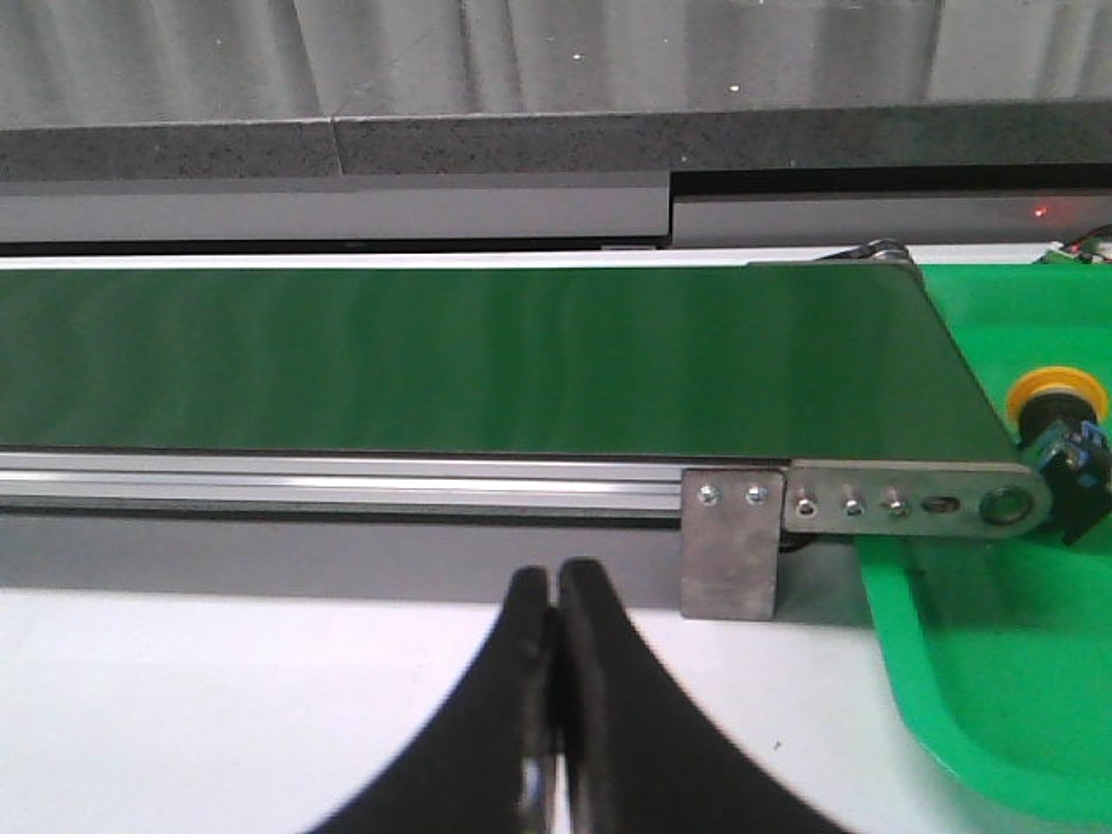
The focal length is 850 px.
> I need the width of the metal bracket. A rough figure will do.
Approximately 3 cm.
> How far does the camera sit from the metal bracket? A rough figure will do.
Approximately 29 cm.
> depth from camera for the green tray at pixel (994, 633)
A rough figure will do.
Approximately 30 cm.
